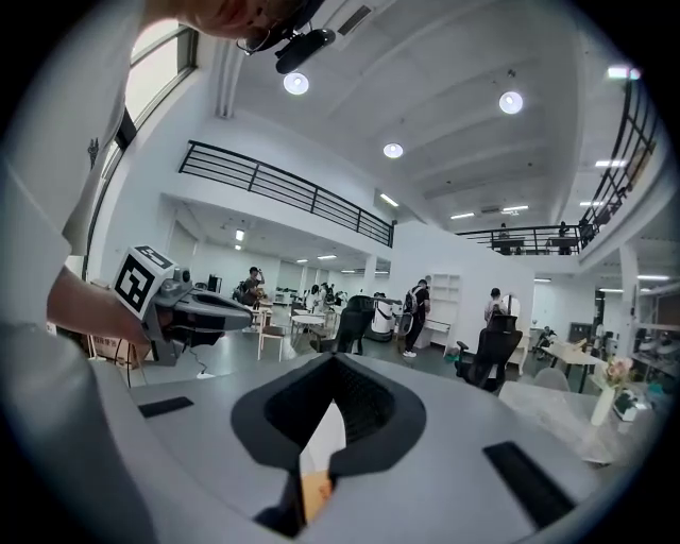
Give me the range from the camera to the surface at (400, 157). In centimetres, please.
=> Around 495 centimetres
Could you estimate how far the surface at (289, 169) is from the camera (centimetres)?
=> Around 353 centimetres
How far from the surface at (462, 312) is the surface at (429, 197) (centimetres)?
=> Around 588 centimetres
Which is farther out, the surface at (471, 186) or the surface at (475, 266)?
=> The surface at (471, 186)
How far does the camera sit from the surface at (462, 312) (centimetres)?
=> Around 321 centimetres
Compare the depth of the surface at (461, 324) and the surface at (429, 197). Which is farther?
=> The surface at (429, 197)
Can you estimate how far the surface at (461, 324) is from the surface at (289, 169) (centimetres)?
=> Around 566 centimetres
